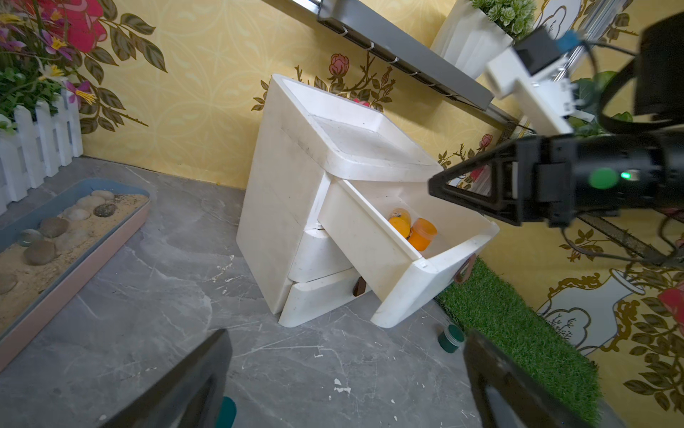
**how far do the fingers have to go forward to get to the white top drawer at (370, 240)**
139 millimeters

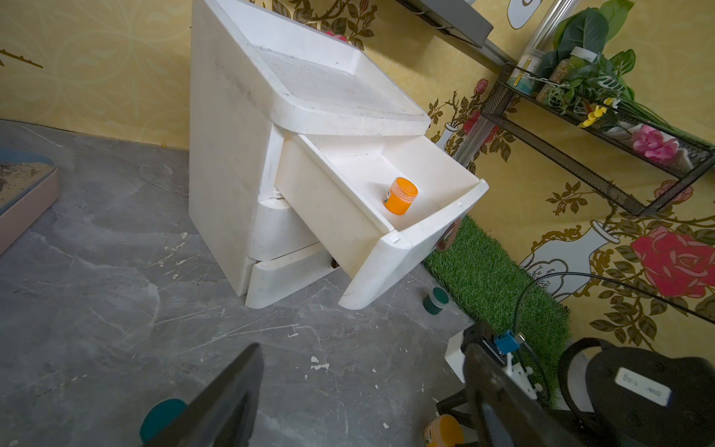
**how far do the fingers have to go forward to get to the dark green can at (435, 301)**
264 millimeters

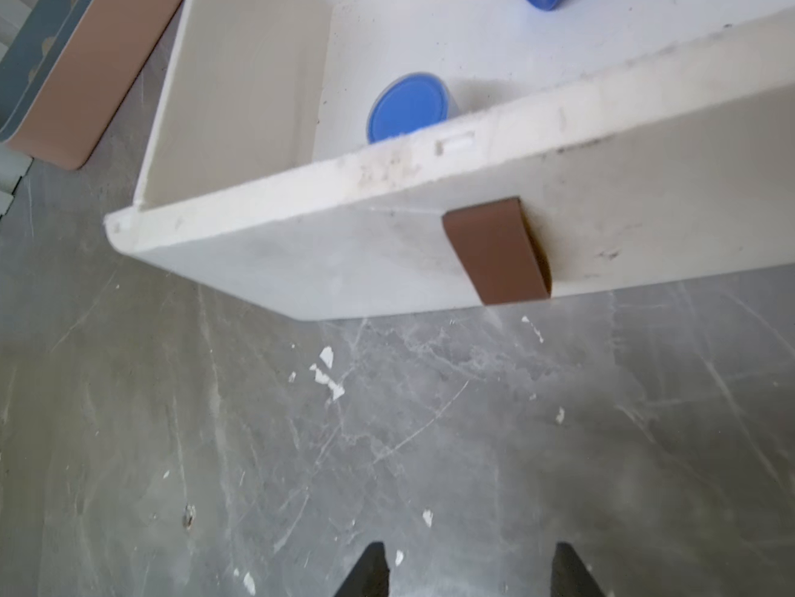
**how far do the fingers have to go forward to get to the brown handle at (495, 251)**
37 millimeters

